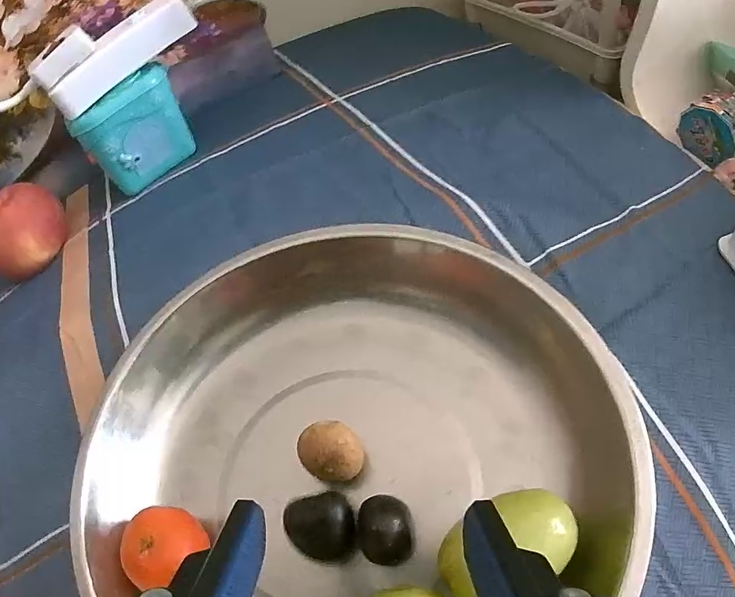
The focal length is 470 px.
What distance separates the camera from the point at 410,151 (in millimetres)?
309

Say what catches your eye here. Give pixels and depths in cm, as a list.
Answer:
- brown longan (329, 451): 17.6 cm
- steel bowl (514, 296): 19.7 cm
- teal box (133, 126): 30.9 cm

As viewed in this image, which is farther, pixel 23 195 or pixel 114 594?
pixel 23 195

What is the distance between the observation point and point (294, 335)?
0.763 ft

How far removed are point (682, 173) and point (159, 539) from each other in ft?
1.266

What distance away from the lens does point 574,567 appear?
0.143 m

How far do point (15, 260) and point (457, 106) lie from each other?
1.199 feet

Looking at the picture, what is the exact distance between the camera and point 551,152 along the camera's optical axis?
29.3 centimetres

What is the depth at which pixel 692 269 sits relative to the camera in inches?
8.83

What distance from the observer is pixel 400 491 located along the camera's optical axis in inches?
7.18

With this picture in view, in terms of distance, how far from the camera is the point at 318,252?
22.8cm

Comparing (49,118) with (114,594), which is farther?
(49,118)

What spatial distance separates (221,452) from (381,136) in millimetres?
239

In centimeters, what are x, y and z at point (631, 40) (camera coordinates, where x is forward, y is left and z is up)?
(29.2, -20.9, 22.4)

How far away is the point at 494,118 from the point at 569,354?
0.712 feet

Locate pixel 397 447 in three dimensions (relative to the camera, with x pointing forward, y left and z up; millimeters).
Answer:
(195, -13, -64)

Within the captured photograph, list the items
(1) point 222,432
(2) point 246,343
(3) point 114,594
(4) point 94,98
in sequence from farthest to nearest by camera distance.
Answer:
(4) point 94,98, (2) point 246,343, (1) point 222,432, (3) point 114,594

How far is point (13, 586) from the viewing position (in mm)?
172
